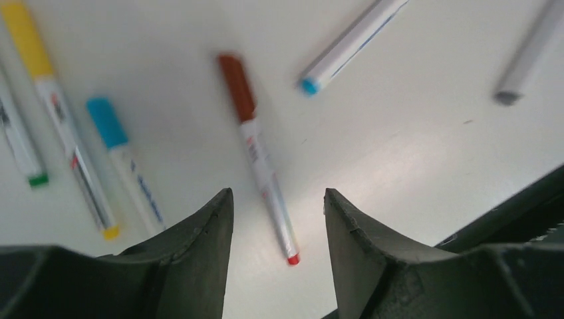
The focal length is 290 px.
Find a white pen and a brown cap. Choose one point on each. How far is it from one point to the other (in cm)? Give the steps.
White pen: at (98, 106), depth ≈ 16.6 cm
Brown cap: at (229, 62), depth ≈ 16.8 cm
Offset across the image ≈ 8.1 cm
Depth offset = 16.8 - 16.6 = 0.2 cm
Straight-line distance = √(offset across the image² + depth offset²) = √(8.1² + 0.2²) = 8.1 cm
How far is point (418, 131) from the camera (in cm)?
19.5
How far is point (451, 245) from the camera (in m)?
0.213
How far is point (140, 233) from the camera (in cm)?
18.5
